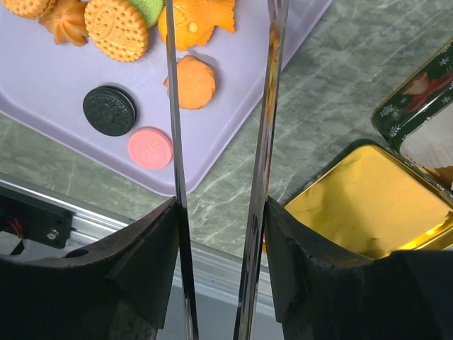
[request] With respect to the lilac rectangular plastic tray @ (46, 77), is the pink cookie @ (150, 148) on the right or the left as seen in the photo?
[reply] right
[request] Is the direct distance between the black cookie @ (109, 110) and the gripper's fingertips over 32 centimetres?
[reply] no
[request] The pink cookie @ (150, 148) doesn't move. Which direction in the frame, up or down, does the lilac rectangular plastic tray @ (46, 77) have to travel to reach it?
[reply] down
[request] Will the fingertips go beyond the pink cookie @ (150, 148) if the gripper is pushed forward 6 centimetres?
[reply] no
